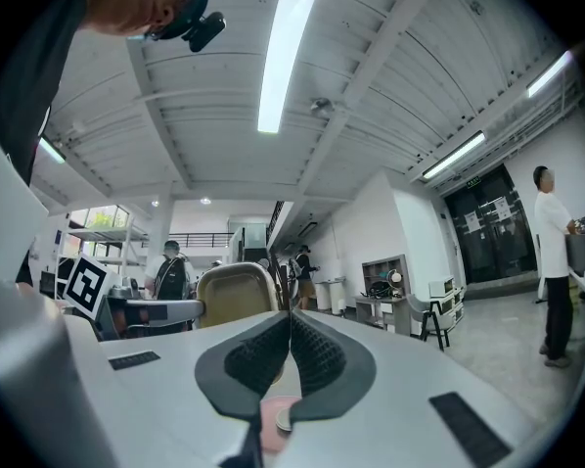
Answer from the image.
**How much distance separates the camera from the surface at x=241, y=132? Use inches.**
66.4 in from the camera.

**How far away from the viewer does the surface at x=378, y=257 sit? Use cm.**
I'd say 261.7 cm.

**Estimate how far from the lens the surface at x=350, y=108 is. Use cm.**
127.6 cm, roughly.

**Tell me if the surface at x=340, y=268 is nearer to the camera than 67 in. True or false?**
False

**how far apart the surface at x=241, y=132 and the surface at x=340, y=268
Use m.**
I get 3.706 m.

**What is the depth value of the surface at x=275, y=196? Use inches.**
110.3 in from the camera.

